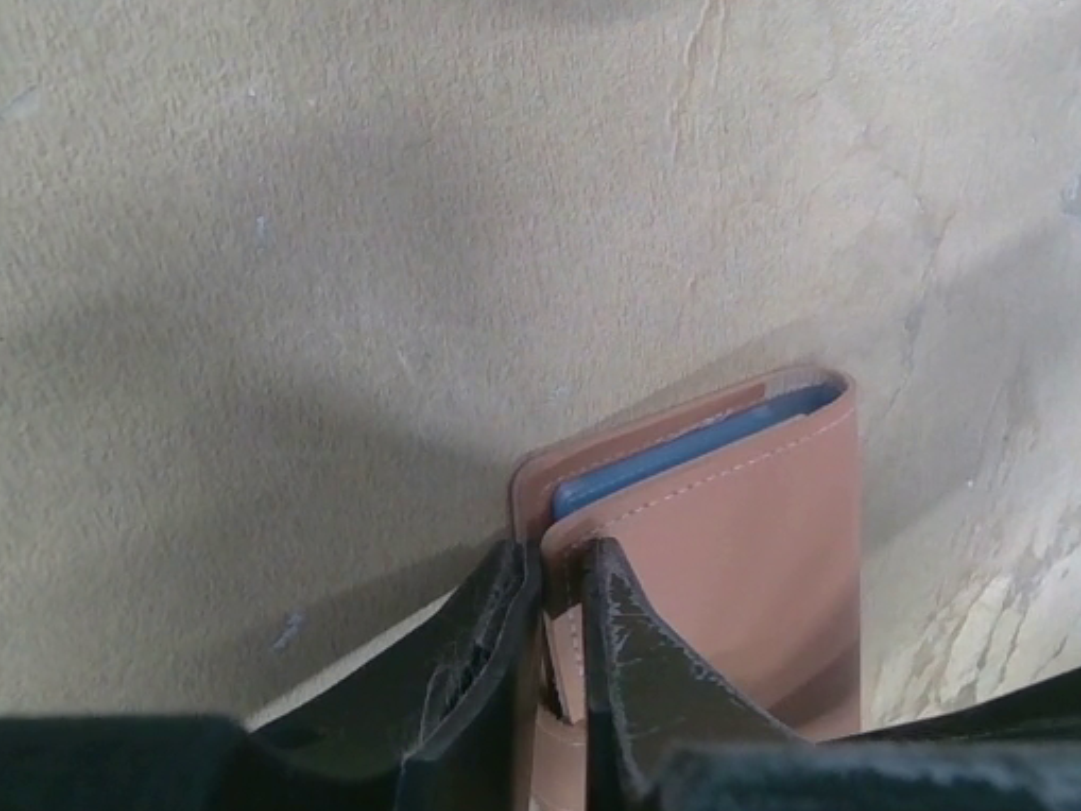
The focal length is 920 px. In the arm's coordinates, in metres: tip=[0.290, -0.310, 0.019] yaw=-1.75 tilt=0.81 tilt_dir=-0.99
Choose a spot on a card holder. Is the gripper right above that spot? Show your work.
Card holder: at (735, 525)
Going straight down, the gripper lands at: (521, 533)
Error right in the image ≈ 0.037 m
Error up in the image ≈ -0.003 m
Image right, in the arm's axes = (cos(yaw), sin(yaw)) = (cos(-1.75), sin(-1.75)) = (-0.178, -0.984)
Image up, in the arm's axes = (-sin(yaw), cos(yaw)) = (0.984, -0.178)
Move = error right * image right + error up * image up = 0.037 * (-0.178, -0.984) + (-0.003) * (0.984, -0.178) = (-0.010, -0.036) m
Goal = tip + move = (0.290, -0.310) + (-0.010, -0.036) = (0.280, -0.346) m
Length of the move = sqrt((-0.010)^2 + (-0.036)^2) = 0.037 m
Lined up (within 0.02 m)? 0.037 >= 0.02, so no
